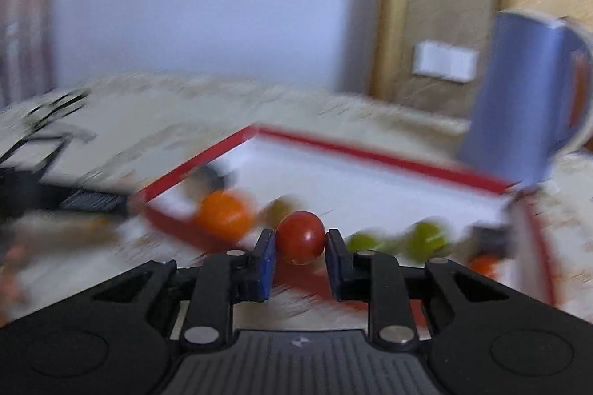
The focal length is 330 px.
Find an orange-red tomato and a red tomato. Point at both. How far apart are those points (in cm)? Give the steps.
Orange-red tomato: pixel (226, 213), depth ≈ 23.2 cm
Red tomato: pixel (299, 233), depth ≈ 12.6 cm
Offset in the image plane ≈ 5.4 cm
Depth offset = 23.2 - 12.6 = 10.6 cm
Total distance = √(offset in the image plane² + depth offset²) = √(5.4² + 10.6²) = 11.9 cm
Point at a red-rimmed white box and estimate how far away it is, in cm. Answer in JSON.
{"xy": [354, 187], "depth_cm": 34.0}
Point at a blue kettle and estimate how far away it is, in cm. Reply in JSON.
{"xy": [522, 125], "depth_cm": 35.0}
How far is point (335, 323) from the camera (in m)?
0.19
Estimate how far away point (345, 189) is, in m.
0.34
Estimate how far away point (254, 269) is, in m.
0.09
